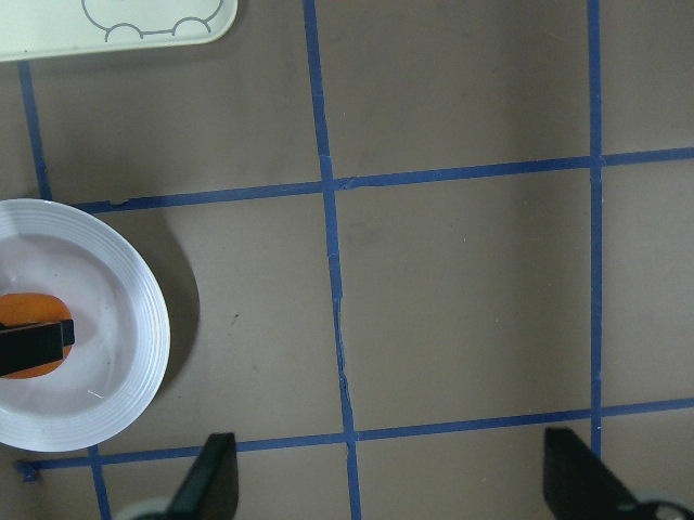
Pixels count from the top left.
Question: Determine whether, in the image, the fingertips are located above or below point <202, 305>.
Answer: below

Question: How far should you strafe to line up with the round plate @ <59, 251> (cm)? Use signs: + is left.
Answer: +26.3

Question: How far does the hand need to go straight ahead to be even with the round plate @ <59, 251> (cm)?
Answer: 27.7

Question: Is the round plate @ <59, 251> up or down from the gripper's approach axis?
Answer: up

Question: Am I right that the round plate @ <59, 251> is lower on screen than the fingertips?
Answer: no

